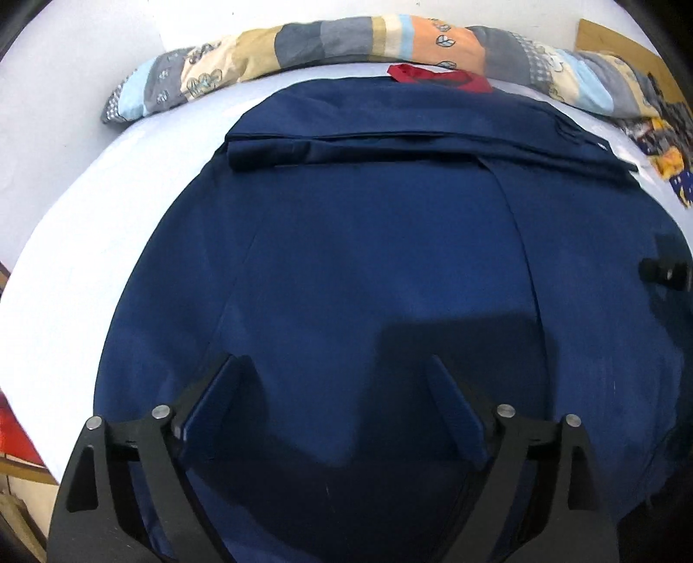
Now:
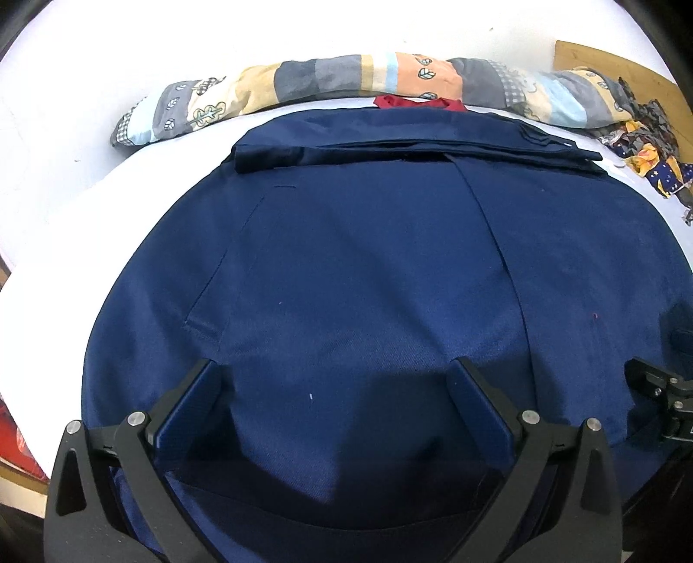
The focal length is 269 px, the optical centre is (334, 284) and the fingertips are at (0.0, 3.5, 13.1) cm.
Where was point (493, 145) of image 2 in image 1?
[528, 145]
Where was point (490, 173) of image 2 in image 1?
[530, 190]
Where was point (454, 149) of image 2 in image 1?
[487, 149]
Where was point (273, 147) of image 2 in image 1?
[273, 142]
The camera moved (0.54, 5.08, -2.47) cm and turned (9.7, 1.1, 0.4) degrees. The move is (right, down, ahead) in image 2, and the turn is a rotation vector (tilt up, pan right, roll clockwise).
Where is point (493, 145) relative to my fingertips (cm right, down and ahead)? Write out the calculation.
Match in image 1: (528, 145)
Lens distortion: large, but it has little effect on this depth
Corrected for the turn = (528, 145) rotated by (-9.7, -1.1, -0.4) degrees = (507, 199)
Parallax in y = 199 − 145 = 54 px
Pixels from centre = 199 − 284 = -85 px
Depth = (focal length × move down − pixels from centre × move ahead) / parallax = (269 × 5.08 − (-85) × (-2.47)) / 54 = (1366.52 − 209.95) / 54 = 1156.57 / 54 = 21.4 cm
Right of the camera ≈ 16.5 cm
Down from the camera ≈ -14.3 cm
Offset = (right, down, depth) − fingertips = (16.5, -14.3, 21.4) − (0.0, 3.5, 13.1) = (16.5, -17.8, 8.3) cm
Would closing now pinch that exact spot? no
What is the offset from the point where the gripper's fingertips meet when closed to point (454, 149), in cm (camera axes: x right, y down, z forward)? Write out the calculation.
Match in image 1: (487, 149)
Lens distortion: large, but it has little effect on this depth
Corrected for the turn = (487, 149) rotated by (-9.7, -1.1, -0.4) degrees = (470, 202)
Parallax in y = 202 − 149 = 53 px
Pixels from centre = 202 − 284 = -82 px
Depth = (focal length × move down − pixels from centre × move ahead) / parallax = (269 × 5.08 − (-82) × (-2.47)) / 53 = (1366.52 − 202.54) / 53 = 1163.98 / 53 = 22.0 cm
Right of the camera ≈ 11.8 cm
Down from the camera ≈ -13.2 cm
Offset = (right, down, depth) − fingertips = (11.8, -13.2, 22.0) − (0.0, 3.5, 13.1) = (11.8, -16.7, 8.9) cm
Would closing now pinch that exact spot? no
